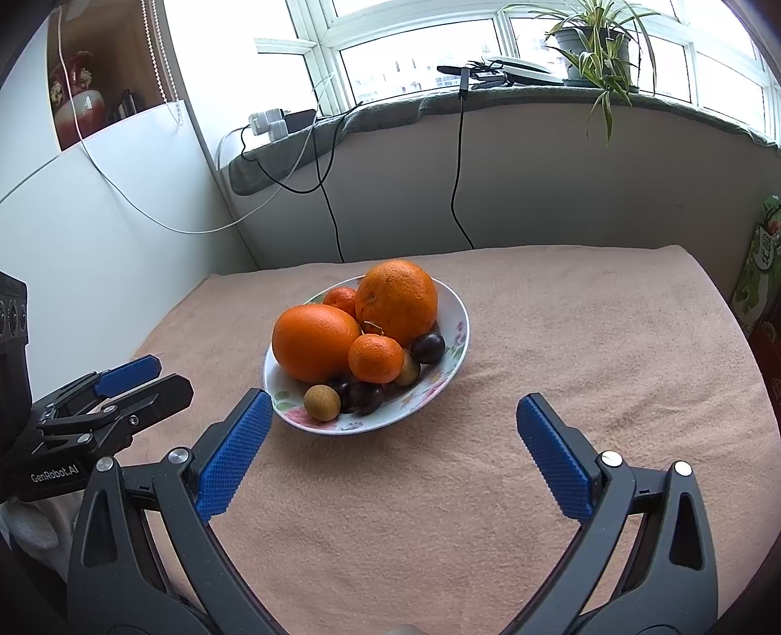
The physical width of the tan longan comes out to 0.026 m.
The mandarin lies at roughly 0.191 m from the camera.
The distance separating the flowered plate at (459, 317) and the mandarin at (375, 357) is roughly 0.081 m.
